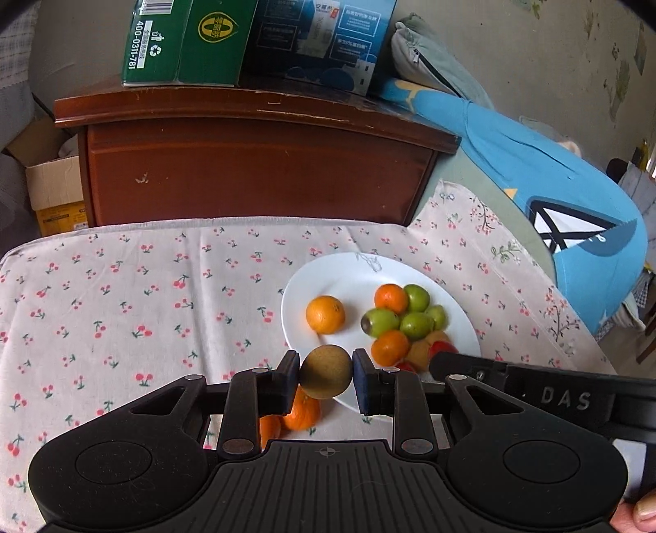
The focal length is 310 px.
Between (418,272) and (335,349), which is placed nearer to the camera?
(335,349)

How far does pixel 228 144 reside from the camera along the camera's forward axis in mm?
278

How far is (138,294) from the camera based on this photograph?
9.55 inches

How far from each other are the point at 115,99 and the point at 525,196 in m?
0.44

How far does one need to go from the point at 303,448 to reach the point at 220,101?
27.9 cm

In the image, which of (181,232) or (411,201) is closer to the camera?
(181,232)

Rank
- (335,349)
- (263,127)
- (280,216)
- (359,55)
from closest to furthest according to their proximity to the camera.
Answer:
1. (335,349)
2. (263,127)
3. (280,216)
4. (359,55)

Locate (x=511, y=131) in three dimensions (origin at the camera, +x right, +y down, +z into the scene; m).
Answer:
(0.231, -0.191, 0.299)

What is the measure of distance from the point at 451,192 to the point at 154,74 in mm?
384

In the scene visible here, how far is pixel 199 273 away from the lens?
0.927ft

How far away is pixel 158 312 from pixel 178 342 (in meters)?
0.04

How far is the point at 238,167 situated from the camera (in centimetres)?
30.2

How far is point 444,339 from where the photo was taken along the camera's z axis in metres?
0.26

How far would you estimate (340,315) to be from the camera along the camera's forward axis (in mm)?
252

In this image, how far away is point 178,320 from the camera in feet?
0.78

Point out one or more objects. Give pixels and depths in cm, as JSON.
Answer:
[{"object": "cherry-print tablecloth", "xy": [122, 295], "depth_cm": 23.5}, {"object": "blue box", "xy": [320, 37], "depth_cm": 39.8}, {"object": "brown kiwi", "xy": [325, 371], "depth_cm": 13.6}, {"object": "white plate", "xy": [328, 269], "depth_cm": 32.3}, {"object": "dark wooden cabinet", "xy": [254, 163], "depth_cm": 30.6}, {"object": "green carton", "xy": [180, 41], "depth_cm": 17.8}]

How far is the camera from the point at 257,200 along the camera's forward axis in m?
0.34

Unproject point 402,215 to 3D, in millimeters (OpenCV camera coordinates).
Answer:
(115, -105, 453)
